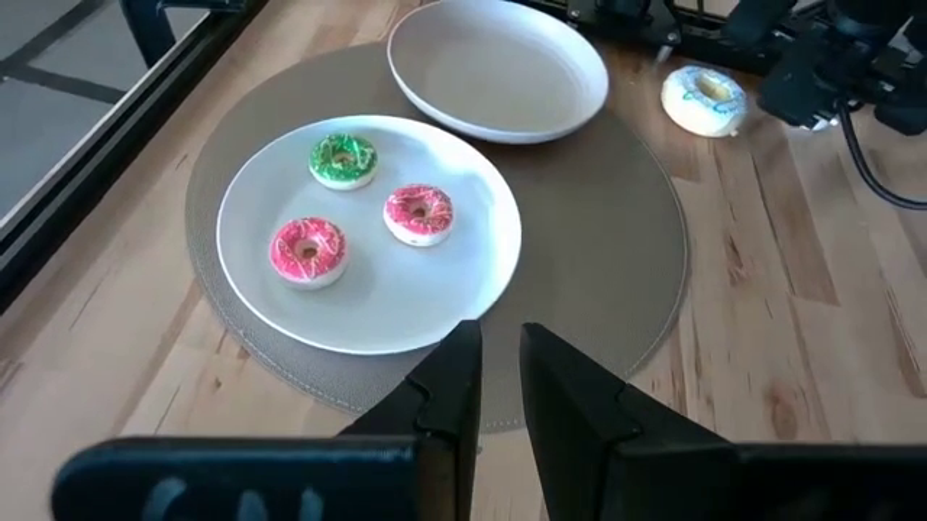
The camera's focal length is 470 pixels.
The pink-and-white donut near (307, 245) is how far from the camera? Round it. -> 31 cm
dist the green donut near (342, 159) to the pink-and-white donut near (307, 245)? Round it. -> 8 cm
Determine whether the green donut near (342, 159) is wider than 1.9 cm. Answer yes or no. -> yes
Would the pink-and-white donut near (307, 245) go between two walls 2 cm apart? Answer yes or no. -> no
